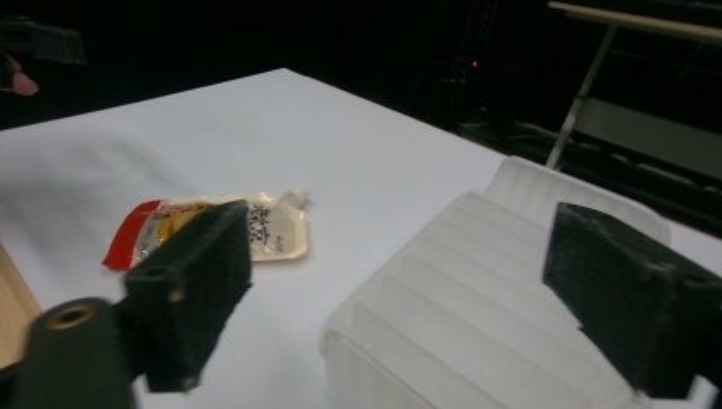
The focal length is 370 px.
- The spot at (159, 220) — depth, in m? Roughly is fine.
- 0.33 m, roughly.
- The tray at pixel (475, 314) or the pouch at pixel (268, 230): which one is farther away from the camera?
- Farther: the pouch
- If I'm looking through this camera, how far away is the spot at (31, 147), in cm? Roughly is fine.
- Roughly 43 cm.
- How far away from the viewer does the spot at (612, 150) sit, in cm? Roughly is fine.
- It's about 203 cm away.
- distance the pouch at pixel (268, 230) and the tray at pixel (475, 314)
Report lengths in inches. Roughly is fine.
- Approximately 7 in.
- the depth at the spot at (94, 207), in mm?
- Roughly 357 mm from the viewpoint.
